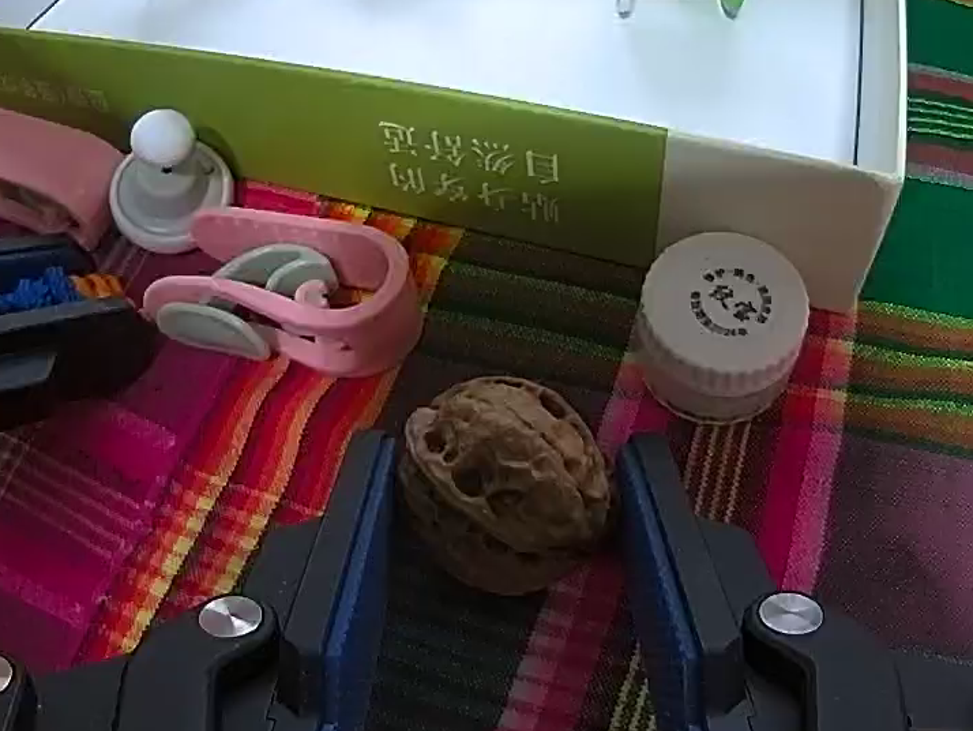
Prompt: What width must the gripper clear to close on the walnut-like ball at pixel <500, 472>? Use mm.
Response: 27 mm

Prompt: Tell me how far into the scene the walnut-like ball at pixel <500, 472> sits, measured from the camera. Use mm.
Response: 104 mm

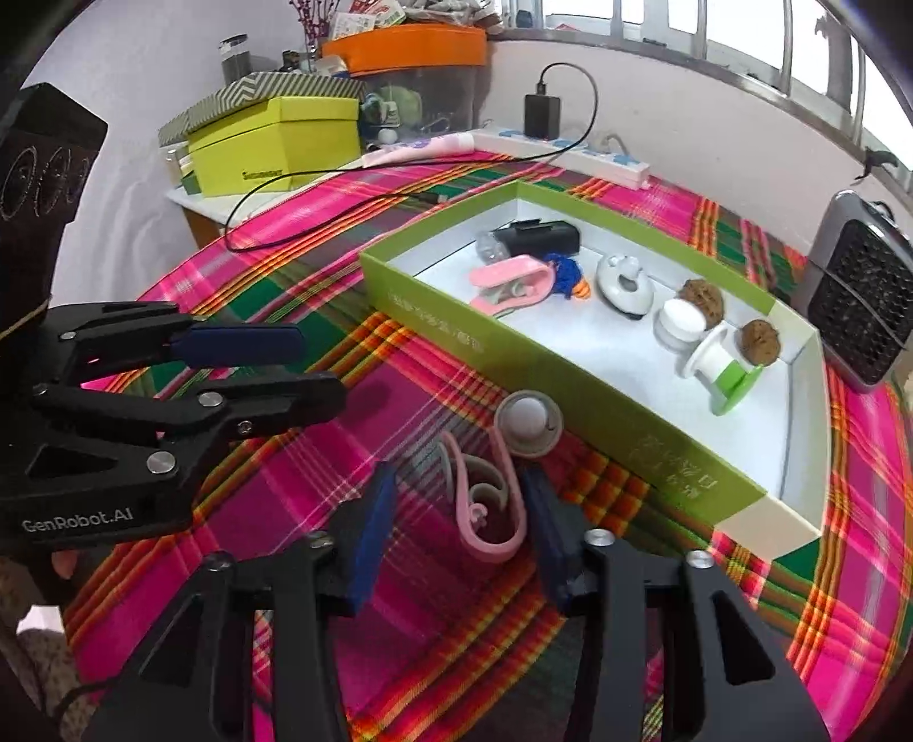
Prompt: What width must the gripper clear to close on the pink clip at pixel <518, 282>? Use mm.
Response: 25 mm

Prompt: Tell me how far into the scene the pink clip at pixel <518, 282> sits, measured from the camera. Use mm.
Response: 168 mm

